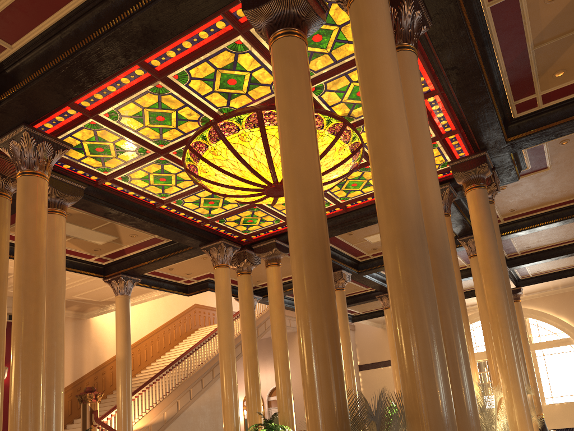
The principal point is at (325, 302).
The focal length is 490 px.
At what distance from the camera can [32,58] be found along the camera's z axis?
17.6 ft

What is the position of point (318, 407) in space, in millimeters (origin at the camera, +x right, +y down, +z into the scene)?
(-40, 802, 3739)

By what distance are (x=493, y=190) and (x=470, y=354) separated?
9.98 feet

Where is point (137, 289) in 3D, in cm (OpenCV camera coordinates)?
(-578, -40, 1493)

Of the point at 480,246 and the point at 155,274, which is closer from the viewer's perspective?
the point at 480,246

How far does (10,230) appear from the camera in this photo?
9679mm

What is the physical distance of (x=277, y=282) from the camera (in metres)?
11.0

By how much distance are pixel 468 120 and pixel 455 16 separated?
2.17 metres

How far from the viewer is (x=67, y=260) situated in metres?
11.4

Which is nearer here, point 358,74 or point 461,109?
point 358,74

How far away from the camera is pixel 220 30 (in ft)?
17.7

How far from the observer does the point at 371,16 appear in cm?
405

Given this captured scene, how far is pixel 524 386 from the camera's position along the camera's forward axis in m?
7.59

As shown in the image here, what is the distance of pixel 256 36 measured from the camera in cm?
553

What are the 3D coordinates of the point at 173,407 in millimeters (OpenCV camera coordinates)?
(-4525, 3163, 14659)

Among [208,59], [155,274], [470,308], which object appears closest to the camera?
[208,59]

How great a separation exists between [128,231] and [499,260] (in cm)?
751

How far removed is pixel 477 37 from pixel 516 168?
3.80 m

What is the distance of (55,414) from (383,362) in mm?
21273

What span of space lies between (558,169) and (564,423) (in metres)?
15.8

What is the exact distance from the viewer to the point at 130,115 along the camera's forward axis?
6623 millimetres

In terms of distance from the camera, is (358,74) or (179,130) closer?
(358,74)

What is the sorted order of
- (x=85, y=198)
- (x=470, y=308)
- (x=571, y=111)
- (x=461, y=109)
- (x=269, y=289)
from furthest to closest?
(x=470, y=308), (x=269, y=289), (x=85, y=198), (x=571, y=111), (x=461, y=109)
